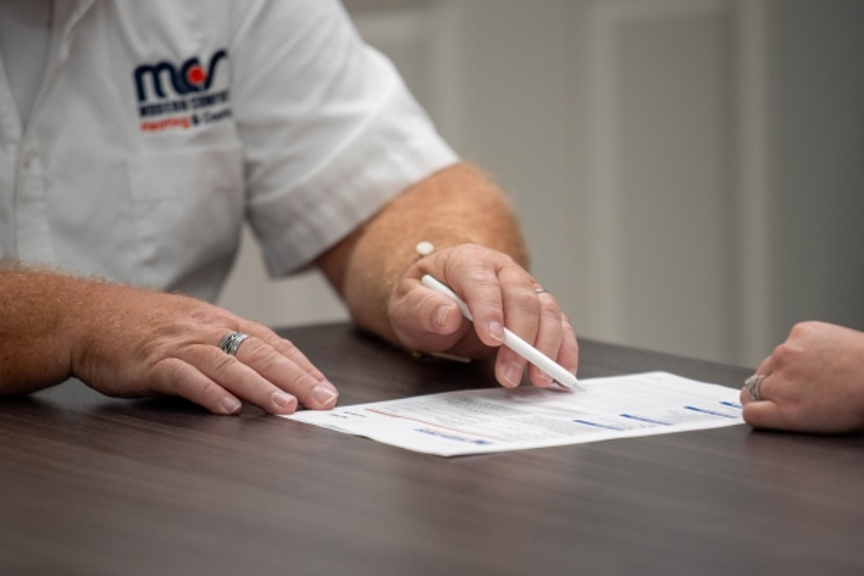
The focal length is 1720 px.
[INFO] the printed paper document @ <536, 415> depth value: 1.19 m
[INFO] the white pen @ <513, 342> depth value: 1.26 m
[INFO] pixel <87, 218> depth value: 1.68 m
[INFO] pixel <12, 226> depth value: 1.63 m
